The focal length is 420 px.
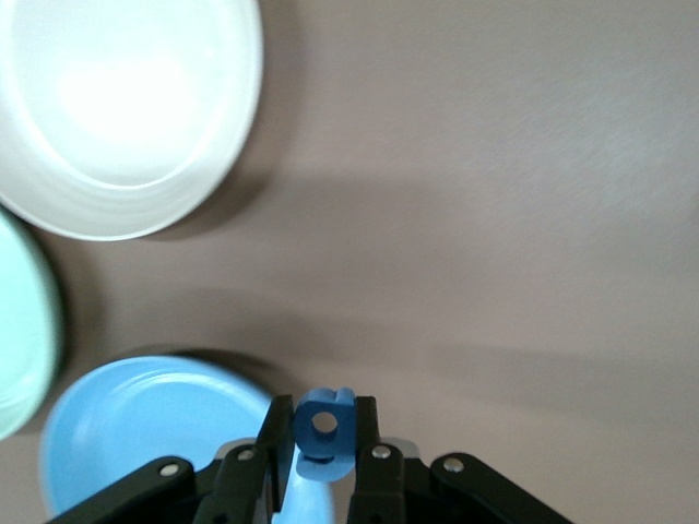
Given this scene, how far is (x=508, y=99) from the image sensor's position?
211 millimetres

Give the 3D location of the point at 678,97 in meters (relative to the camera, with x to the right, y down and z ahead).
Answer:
(0.154, -0.079, 0.198)

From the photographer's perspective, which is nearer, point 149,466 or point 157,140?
point 149,466

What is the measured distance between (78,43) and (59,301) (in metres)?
0.163

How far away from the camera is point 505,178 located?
8.61 inches

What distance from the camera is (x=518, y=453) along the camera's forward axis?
248mm

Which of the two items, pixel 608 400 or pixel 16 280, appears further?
pixel 16 280

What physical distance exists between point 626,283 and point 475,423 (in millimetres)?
113

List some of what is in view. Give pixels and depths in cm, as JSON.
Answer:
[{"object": "blue letter", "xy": [324, 427], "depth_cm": 16.4}]

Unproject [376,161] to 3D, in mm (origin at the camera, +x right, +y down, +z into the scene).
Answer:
(13, -55, 228)

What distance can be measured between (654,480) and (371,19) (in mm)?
296

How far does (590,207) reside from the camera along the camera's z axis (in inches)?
8.44

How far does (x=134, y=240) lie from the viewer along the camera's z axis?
0.866 feet

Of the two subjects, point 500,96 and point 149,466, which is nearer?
point 149,466

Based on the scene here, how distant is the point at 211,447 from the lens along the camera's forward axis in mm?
274

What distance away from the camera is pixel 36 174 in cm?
25.9

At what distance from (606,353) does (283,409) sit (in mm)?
181

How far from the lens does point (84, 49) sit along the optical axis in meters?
0.239
